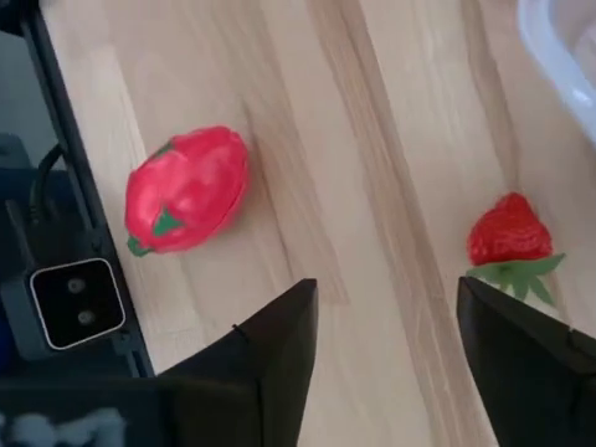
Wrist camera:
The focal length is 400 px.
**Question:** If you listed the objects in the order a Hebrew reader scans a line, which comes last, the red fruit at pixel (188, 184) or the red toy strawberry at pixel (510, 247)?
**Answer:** the red fruit

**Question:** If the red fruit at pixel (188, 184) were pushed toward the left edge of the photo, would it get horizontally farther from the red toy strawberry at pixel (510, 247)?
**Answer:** yes

